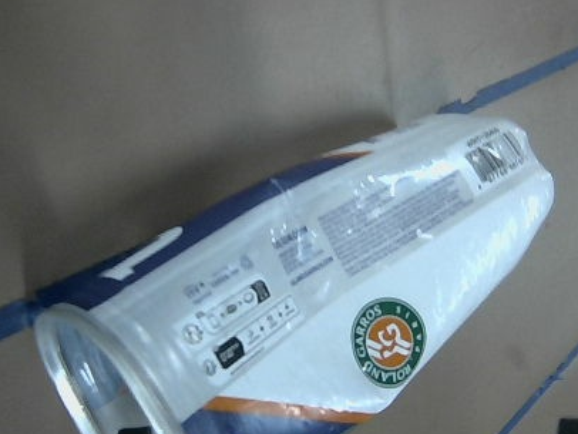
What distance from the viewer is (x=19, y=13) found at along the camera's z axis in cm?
18.7

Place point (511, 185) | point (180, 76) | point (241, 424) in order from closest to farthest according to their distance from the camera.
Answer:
point (241, 424) → point (180, 76) → point (511, 185)

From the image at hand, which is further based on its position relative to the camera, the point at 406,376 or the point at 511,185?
the point at 511,185

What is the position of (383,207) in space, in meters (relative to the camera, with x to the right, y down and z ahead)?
(0.032, -0.003, 0.221)

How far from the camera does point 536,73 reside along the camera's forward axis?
404mm

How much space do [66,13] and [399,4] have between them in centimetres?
16.3

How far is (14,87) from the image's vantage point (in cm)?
18.9

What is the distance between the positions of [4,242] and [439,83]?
8.86 inches

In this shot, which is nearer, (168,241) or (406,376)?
(168,241)

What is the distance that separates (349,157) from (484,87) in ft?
0.561

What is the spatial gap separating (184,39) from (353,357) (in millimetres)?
121

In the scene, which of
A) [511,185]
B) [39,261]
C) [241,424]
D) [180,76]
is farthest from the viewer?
[511,185]

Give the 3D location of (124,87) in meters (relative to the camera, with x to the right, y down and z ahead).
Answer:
(-0.053, -0.042, 0.213)

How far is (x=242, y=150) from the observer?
0.251 meters

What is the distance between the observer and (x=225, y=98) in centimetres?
24.2

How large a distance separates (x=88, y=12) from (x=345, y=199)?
0.324ft

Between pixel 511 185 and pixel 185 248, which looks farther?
pixel 511 185

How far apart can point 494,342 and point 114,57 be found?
0.315 meters

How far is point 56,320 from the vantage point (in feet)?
0.605

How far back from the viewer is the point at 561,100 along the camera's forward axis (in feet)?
1.427

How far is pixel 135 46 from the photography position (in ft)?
0.700

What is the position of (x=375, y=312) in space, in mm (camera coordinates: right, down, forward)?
(28, 31, 211)

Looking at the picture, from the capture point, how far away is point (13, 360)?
203mm
